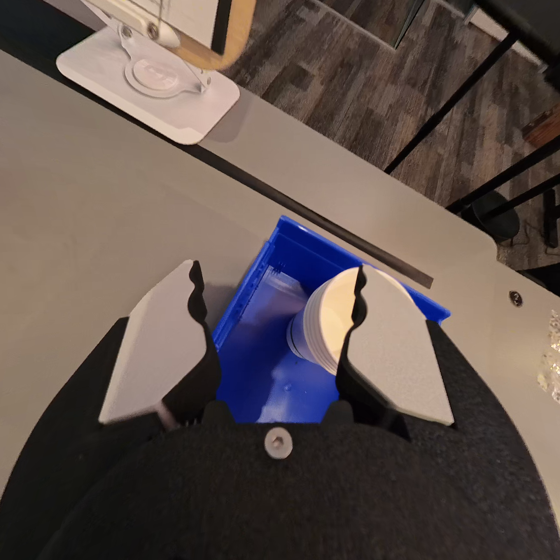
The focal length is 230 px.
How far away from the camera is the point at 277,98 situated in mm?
1445

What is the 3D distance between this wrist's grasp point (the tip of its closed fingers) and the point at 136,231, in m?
0.247

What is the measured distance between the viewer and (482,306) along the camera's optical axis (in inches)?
15.93

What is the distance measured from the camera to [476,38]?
2396 millimetres

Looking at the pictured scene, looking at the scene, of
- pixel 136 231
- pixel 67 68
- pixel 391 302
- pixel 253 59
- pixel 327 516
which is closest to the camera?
pixel 327 516

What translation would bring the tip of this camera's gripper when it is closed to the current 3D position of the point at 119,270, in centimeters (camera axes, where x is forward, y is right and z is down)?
(14.0, -19.2, -0.1)

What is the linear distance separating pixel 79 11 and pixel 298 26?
201.3 cm

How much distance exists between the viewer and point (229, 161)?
0.365 m

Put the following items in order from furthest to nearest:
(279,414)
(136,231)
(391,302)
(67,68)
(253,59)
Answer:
(253,59) → (67,68) → (136,231) → (279,414) → (391,302)

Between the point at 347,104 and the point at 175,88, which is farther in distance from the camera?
the point at 347,104

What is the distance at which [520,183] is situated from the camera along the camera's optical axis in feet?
5.931

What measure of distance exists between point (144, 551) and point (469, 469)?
0.061m

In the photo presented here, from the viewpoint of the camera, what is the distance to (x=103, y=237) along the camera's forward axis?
28.9 centimetres

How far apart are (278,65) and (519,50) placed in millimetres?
2940

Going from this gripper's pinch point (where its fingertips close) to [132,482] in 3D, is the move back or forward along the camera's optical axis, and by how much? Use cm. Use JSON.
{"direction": "back", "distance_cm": 10.0}

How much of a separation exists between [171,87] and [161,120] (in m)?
0.064

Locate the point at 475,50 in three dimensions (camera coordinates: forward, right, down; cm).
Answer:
(230.9, 191.9, -226.0)

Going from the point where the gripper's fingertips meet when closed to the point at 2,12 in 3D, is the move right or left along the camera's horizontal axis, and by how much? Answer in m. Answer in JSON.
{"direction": "left", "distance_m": 0.403}

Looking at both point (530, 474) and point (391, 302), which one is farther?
point (391, 302)

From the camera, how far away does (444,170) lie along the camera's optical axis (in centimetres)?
162.8

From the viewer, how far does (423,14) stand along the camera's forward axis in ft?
7.453

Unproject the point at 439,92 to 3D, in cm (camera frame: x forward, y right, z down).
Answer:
(191.7, 129.8, -152.7)

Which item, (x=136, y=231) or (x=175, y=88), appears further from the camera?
(x=175, y=88)

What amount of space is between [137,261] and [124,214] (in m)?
0.067

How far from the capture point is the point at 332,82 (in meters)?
1.621

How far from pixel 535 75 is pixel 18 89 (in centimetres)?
417.7

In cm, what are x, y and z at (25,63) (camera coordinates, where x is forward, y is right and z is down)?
(32.8, -35.6, -30.2)
